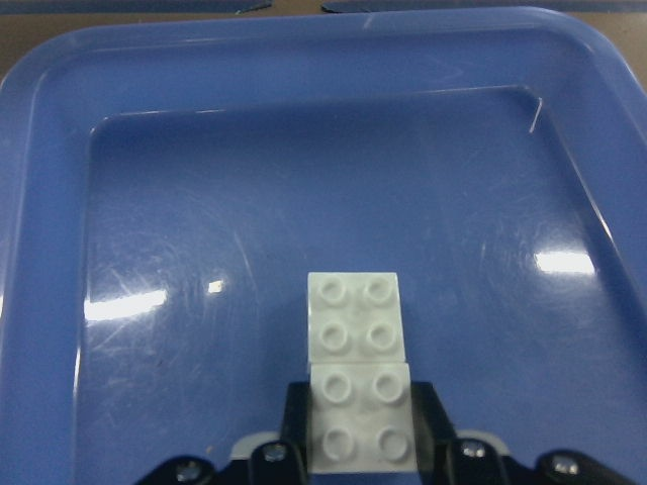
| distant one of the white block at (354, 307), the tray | the tray |
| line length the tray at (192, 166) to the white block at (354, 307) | 4 inches |
